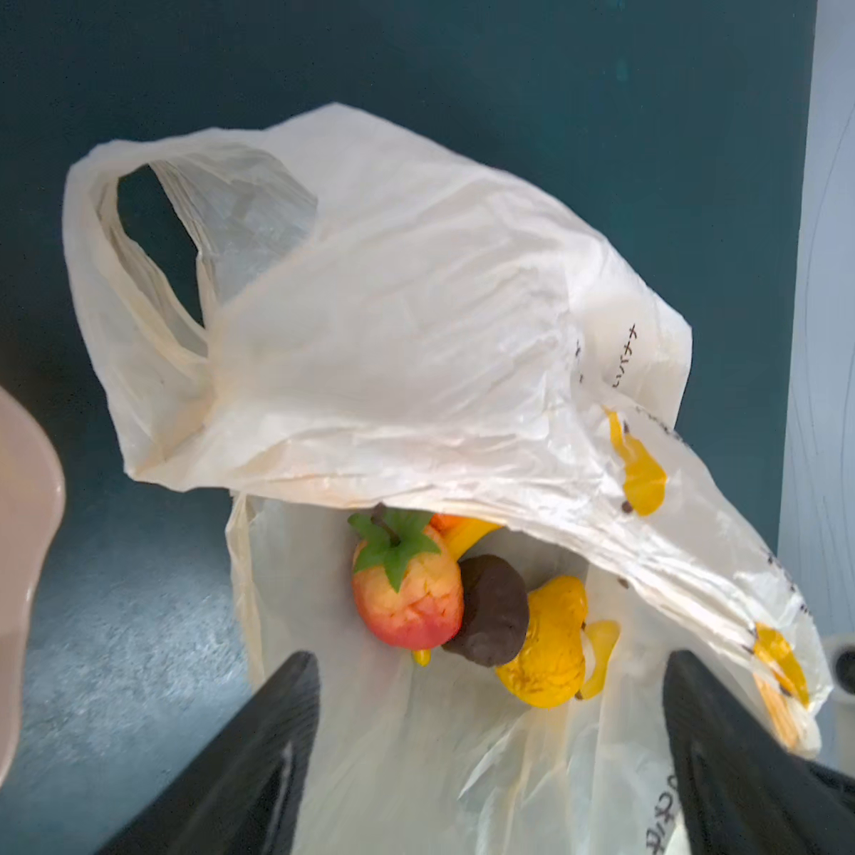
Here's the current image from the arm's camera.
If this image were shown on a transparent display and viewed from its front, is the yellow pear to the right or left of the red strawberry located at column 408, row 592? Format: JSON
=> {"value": "right"}
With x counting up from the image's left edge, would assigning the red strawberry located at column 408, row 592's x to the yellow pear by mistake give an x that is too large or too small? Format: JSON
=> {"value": "too small"}
